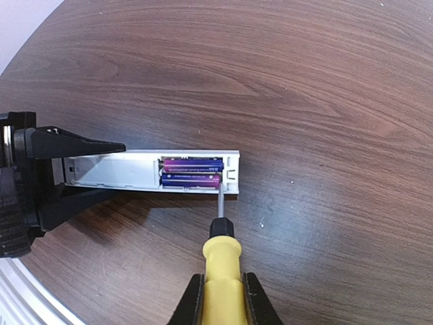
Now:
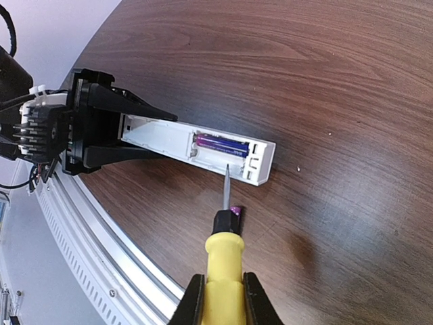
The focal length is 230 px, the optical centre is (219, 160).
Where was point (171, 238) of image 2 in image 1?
[125, 314]
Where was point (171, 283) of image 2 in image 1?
out of view
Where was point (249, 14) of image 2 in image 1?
[187, 41]
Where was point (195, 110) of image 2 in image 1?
hidden
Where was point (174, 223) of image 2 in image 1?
[125, 297]
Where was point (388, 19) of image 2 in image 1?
[338, 50]
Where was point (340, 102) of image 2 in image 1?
[299, 144]
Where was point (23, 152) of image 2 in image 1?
moved
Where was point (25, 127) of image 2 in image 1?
out of view
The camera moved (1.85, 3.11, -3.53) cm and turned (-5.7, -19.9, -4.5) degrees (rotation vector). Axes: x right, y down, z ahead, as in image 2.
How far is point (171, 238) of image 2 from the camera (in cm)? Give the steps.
In image 1: (125, 314)
Lens distortion: too large to triangulate
Estimated depth ≈ 22.3 cm
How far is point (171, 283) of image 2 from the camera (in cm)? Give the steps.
In image 1: out of view, so can't triangulate
Estimated depth ≈ 20.7 cm
